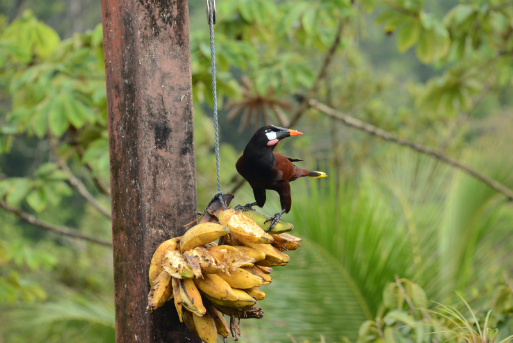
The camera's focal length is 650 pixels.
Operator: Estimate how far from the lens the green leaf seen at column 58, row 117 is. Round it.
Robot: It's 8 feet away.
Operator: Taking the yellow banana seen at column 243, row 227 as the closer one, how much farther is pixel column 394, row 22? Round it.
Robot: 5 feet behind.
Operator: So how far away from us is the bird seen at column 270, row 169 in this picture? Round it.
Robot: About 5 feet.
